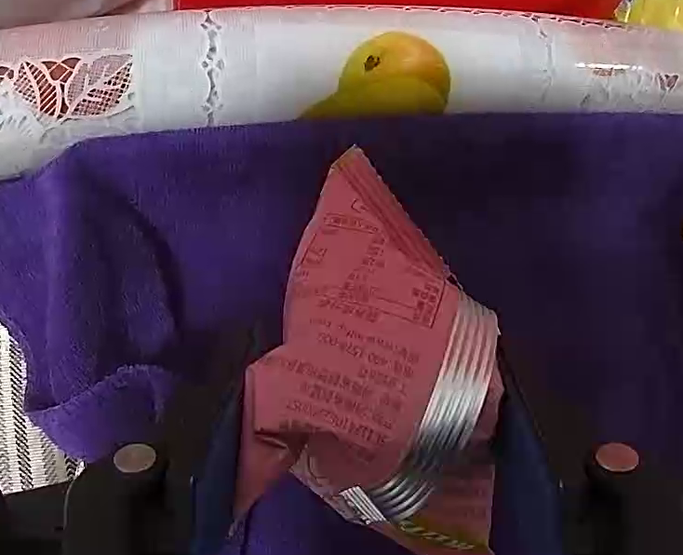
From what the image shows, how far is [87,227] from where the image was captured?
0.494ft

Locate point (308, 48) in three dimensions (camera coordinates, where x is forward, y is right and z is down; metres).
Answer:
(0.165, -0.011, -0.069)

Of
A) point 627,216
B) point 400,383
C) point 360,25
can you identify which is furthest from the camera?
point 627,216

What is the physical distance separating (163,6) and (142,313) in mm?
144

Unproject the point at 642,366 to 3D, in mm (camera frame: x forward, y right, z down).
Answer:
(218, 126, 41)

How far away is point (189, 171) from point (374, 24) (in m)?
0.076

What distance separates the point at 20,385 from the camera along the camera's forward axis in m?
0.163

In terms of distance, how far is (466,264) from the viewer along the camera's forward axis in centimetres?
21.4

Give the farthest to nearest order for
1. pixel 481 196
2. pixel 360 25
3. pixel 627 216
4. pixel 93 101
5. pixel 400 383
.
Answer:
pixel 627 216
pixel 481 196
pixel 360 25
pixel 93 101
pixel 400 383

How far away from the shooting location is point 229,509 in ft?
0.284

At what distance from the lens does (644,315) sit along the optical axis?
226 millimetres

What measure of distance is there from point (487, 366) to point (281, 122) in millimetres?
110

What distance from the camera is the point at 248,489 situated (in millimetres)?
94

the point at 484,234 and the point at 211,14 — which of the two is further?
the point at 484,234

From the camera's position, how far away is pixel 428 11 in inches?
7.10

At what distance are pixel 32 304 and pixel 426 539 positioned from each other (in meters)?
0.124

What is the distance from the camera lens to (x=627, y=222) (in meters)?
0.239

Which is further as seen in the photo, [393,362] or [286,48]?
[286,48]

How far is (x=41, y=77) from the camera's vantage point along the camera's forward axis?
0.461 feet

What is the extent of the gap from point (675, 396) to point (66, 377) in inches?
9.14

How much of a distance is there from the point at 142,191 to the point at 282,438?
0.330 ft

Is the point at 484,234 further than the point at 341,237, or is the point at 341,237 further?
the point at 484,234

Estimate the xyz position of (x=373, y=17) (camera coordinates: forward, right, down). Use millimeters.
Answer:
(173, 10, -84)
